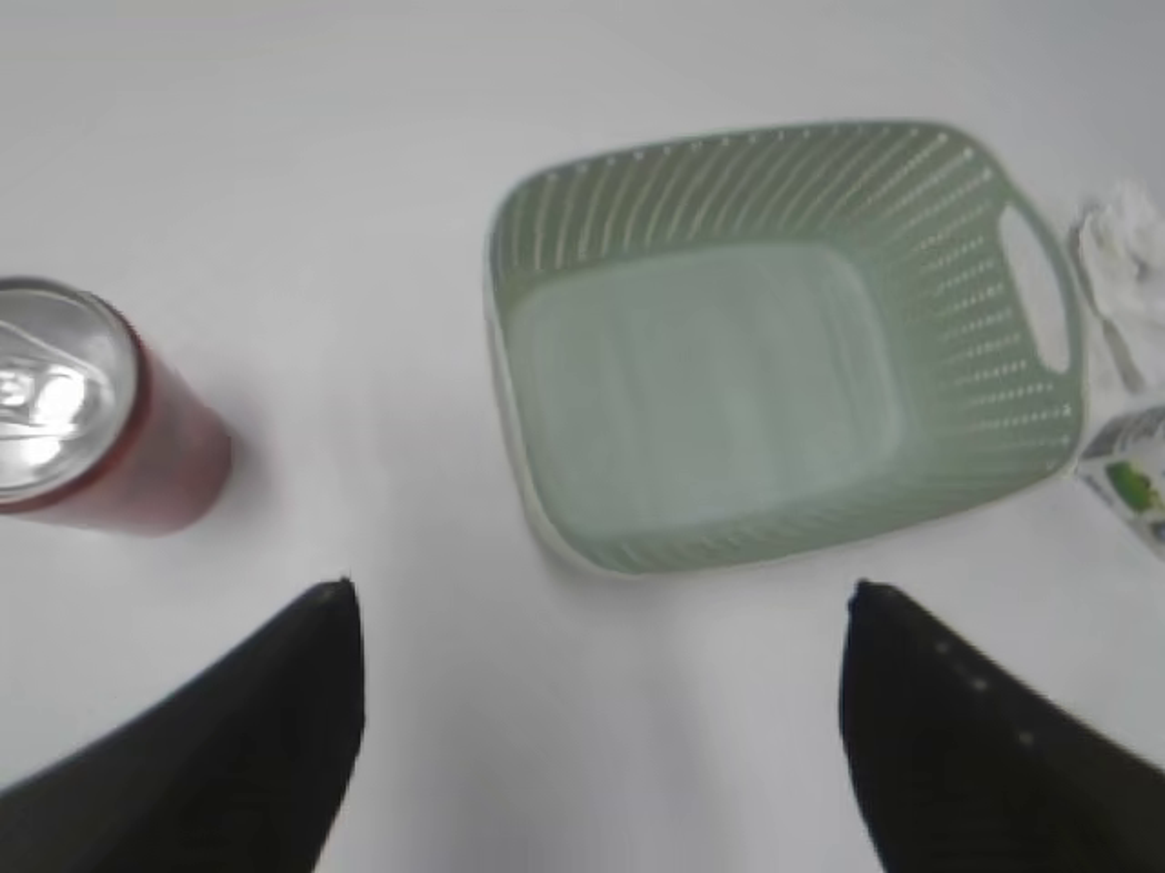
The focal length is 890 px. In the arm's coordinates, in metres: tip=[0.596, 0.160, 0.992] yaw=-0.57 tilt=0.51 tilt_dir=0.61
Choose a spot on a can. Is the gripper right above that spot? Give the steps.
Can: at (111, 446)
Where the gripper would land: (470, 561)
Offset right in the picture ≈ -0.099 m
Offset up in the picture ≈ 0.034 m
Picture right, in the arm's axes = (cos(yaw), sin(yaw)) = (cos(-0.57), sin(-0.57)) = (0.842, -0.540)
Picture up, in the arm's axes = (-sin(yaw), cos(yaw)) = (0.540, 0.842)
Move = offset right * picture right + offset up * picture up = -0.099 * (0.842, -0.540) + 0.034 * (0.540, 0.842) = (-0.065, 0.082) m
Goal = tip + move = (0.596, 0.160) + (-0.065, 0.082) = (0.531, 0.242) m
Distance to move = sqrt((-0.065)^2 + 0.082^2) = 0.105 m
Lined up (within 0.02 m)? 0.105 >= 0.02, so no
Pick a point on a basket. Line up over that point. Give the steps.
Basket: at (767, 350)
Where the gripper would land: (470, 561)
Offset right in the picture ≈ 0.120 m
Offset up in the picture ≈ 0.087 m
Picture right, in the arm's axes = (cos(yaw), sin(yaw)) = (cos(-0.57), sin(-0.57)) = (0.842, -0.540)
Picture up, in the arm's axes = (-sin(yaw), cos(yaw)) = (0.540, 0.842)
Move = offset right * picture right + offset up * picture up = 0.120 * (0.842, -0.540) + 0.087 * (0.540, 0.842) = (0.148, 0.008) m
Goal = tip + move = (0.596, 0.160) + (0.148, 0.008) = (0.744, 0.168) m
Distance to move = sqrt(0.148^2 + 0.008^2) = 0.148 m
Lined up before the move (within 0.02 m)? 0.148 >= 0.02, so no
